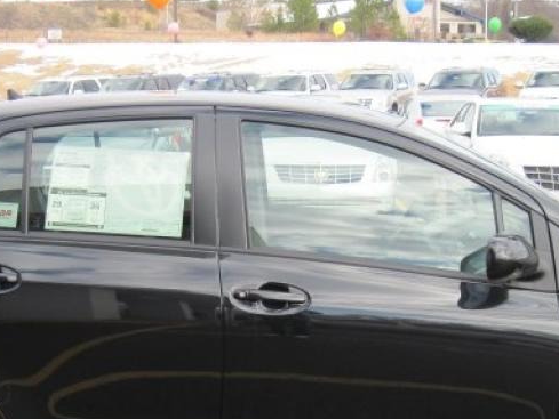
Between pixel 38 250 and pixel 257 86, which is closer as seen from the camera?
pixel 38 250

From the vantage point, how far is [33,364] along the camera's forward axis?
13.3 feet

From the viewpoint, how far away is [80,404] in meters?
4.07

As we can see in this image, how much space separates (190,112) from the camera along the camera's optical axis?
4247mm

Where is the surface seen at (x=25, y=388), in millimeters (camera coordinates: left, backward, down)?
(910, -4071, 644)

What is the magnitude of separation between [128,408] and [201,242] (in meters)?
0.65

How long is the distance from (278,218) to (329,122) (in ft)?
1.34

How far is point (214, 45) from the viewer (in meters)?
67.7

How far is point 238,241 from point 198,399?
580 mm

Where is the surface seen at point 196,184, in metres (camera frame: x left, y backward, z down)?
(0.30, -4.15, -0.09)

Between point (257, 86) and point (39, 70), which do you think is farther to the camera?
point (39, 70)

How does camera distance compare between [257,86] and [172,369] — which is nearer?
[172,369]

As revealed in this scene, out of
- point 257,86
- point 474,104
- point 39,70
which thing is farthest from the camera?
point 39,70

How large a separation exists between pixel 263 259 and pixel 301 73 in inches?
1116

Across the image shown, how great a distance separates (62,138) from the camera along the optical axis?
168 inches

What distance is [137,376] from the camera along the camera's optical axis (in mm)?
4030

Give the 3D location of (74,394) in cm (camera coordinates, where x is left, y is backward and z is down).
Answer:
(73, -407, 66)

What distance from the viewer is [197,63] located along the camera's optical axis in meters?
61.2

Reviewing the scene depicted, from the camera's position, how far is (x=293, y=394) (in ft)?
13.1

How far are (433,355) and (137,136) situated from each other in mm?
1362

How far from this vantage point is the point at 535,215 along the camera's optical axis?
415 centimetres

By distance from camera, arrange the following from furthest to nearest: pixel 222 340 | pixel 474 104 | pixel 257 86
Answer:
pixel 257 86 → pixel 474 104 → pixel 222 340

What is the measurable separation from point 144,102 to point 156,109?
0.08m
